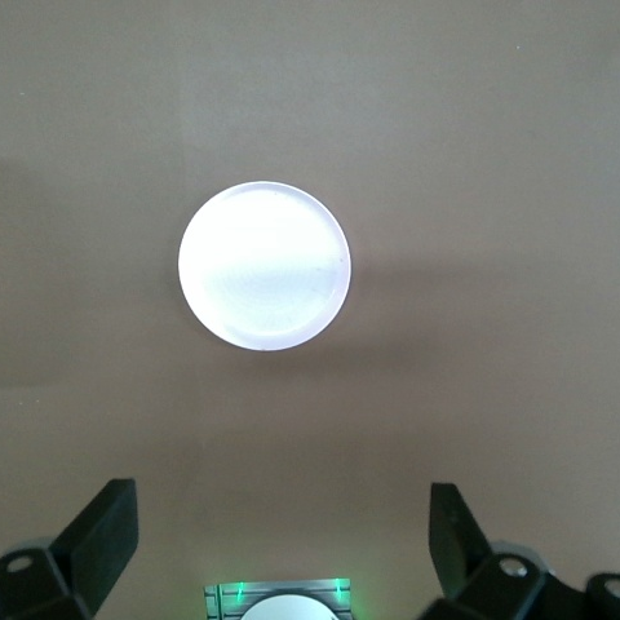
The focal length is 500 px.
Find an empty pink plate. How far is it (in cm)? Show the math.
Pixel: (262, 266)
Edges: (178, 266), (350, 266)
Size in pixels = 350 - 178 = 172 px
Real size ≈ 18.6 cm
Depth = focal length * real size / size in pixels = 500 * 18.6 / 172 = 54.1 cm
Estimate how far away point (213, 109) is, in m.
0.513
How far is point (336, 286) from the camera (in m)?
0.555
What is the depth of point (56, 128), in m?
0.514
